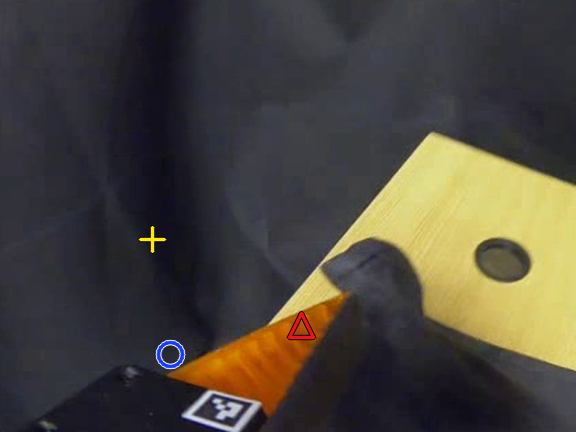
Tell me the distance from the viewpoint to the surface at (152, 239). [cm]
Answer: The surface at (152, 239) sits 69.1 cm from the camera.
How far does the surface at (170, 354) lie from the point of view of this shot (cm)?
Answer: The scene depth at the surface at (170, 354) is 87.7 cm.
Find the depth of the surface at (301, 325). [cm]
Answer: Seen from the camera, the surface at (301, 325) lies at a depth of 14.5 cm.
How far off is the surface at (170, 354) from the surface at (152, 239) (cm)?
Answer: The distance separating the surface at (152, 239) and the surface at (170, 354) is roughly 34.3 cm.
